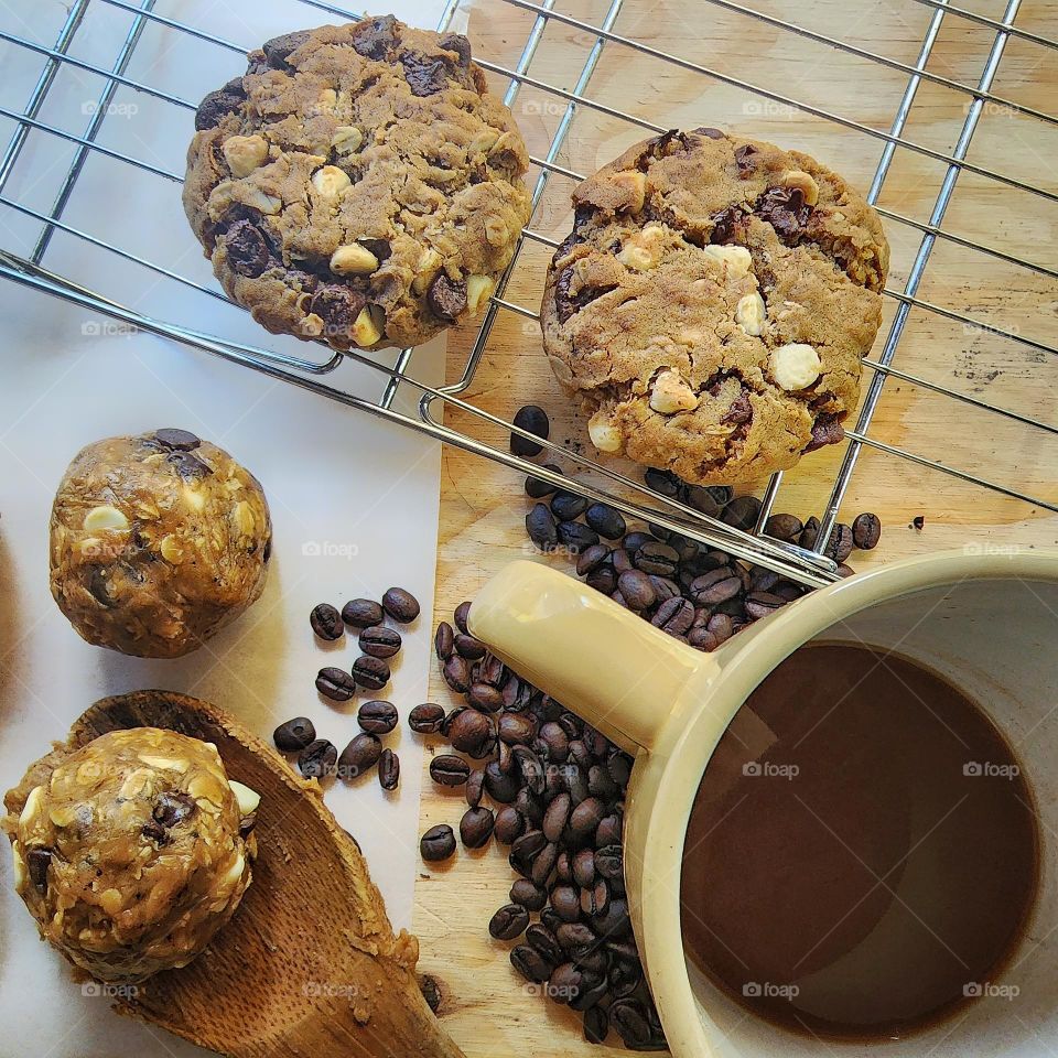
(1) depth from camera for the mug handle at pixel (583, 650)
Solution: It's 0.297 metres away.
(2) From where this photo was taken, how far away is the chocolate chip cookie at pixel (713, 303)?
Solution: Maybe 0.360 metres.
(3) Give me the width of the chocolate chip cookie at pixel (713, 303), please.
Solution: 0.073 metres or so.
(4) Estimate the true distance between the chocolate chip cookie at pixel (713, 303) and the mug handle at pixel (583, 650).
Solution: It comes to 0.098 metres.
(5) Teleop here, how wide is the black coffee in mug at pixel (860, 849) so I can set the jaws?
Solution: 0.072 metres or so.
